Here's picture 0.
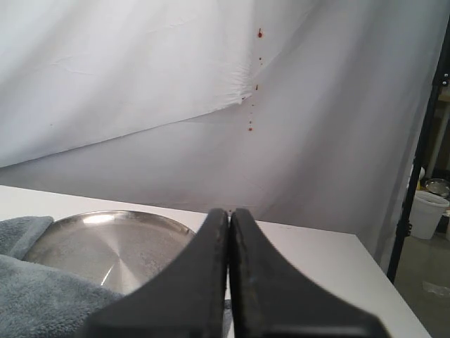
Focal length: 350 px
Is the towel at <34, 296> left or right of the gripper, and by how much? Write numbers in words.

seven inches to the left

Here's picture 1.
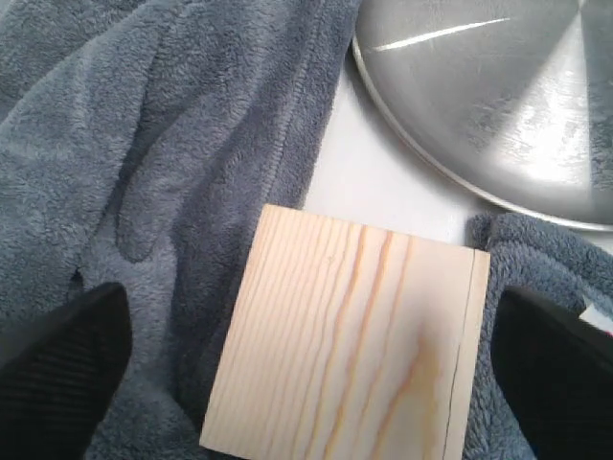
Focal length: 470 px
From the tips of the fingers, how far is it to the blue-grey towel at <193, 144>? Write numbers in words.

six inches

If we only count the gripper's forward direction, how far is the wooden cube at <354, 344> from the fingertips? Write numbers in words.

one inch

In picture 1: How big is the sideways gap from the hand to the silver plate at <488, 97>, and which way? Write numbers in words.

four inches to the right

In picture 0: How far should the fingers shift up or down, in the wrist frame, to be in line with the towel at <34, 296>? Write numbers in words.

six inches down

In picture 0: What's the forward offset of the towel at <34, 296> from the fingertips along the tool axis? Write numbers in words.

six inches

